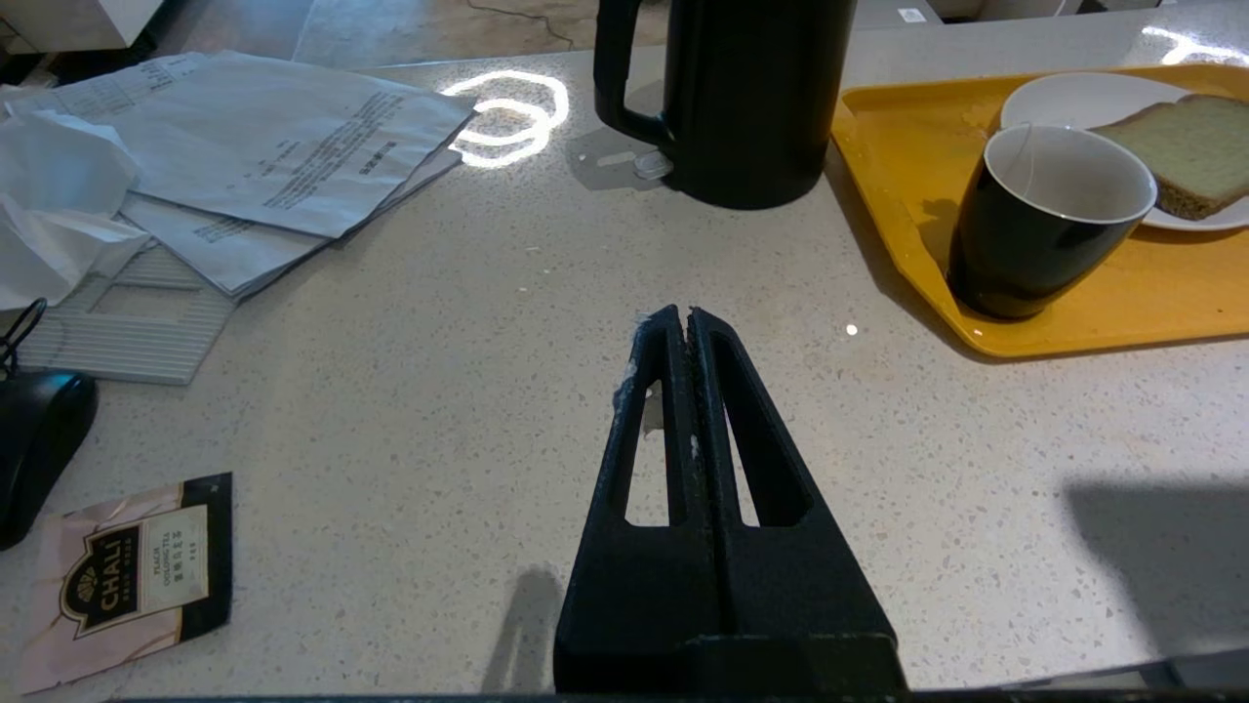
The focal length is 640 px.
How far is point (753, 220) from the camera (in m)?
0.49
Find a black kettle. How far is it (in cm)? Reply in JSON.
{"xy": [739, 128], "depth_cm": 44.5}
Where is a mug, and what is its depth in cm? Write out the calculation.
Pixel: (1077, 169)
Opposite edges: (1008, 319), (1088, 132)
Size in pixels = sqrt((1088 - 1008)^2 + (319 - 132)^2) = 203 px
Actual size ≈ 12.0 cm
Depth = focal length * actual size / size in pixels = 640 * 12.0 / 203 = 37.8 cm
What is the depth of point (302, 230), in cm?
46.0
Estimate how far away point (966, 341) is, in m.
0.40
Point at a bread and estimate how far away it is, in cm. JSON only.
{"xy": [1186, 135], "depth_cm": 49.9}
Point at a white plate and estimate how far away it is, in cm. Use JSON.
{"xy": [1081, 101], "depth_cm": 54.7}
